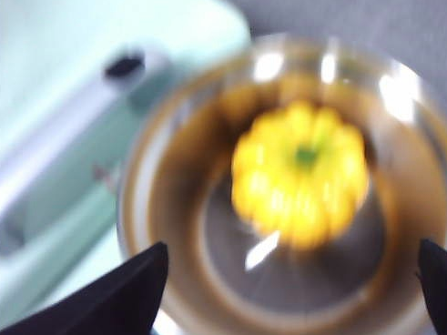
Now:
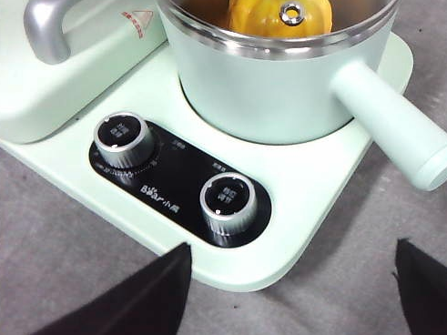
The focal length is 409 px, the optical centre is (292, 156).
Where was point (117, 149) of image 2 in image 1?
out of view
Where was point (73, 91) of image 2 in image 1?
[32, 287]
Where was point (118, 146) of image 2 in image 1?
out of view
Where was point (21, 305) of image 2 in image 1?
out of view
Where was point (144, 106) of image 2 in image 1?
hidden
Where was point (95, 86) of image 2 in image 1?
[61, 267]
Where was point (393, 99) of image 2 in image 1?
out of view
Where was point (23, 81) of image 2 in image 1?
out of view
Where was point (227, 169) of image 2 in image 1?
out of view
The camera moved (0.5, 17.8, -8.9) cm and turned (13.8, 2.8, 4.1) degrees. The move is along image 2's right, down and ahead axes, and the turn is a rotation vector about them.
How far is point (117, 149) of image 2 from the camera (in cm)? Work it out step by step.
In image 1: out of view, so can't triangulate
Depth by eye ≈ 25.7 cm
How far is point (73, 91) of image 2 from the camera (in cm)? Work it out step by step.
In image 1: (32, 287)
Lens distortion: small
Corrected for the turn = (32, 287) rotated by (-13.8, -2.8, -4.1) degrees = (-17, 438)
Disparity in y = 438 - 91 = 347 px
Pixels from centre = 438 - 156 = 282 px
Depth = (focal length * move down - pixels from centre * move ahead) / disparity = (409 * 17.8 - 282 * (-8.9)) / 347 = (7280.2 - (-2509.8)) / 347 = 9790 / 347 = 28.2 cm
